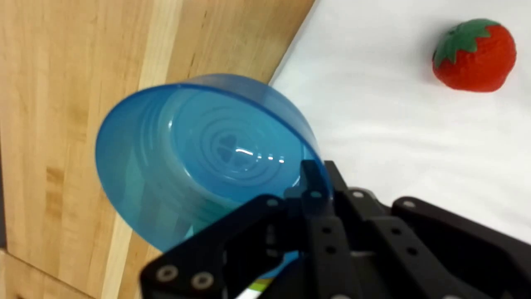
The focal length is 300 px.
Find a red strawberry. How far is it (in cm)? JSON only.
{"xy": [474, 56], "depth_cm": 19.2}
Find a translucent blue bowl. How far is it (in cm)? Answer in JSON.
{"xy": [205, 141], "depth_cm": 20.3}
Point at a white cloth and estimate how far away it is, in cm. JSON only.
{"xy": [423, 140], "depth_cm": 25.4}
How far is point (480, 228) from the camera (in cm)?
10.6
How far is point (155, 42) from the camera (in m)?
0.285
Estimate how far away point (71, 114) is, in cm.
34.6
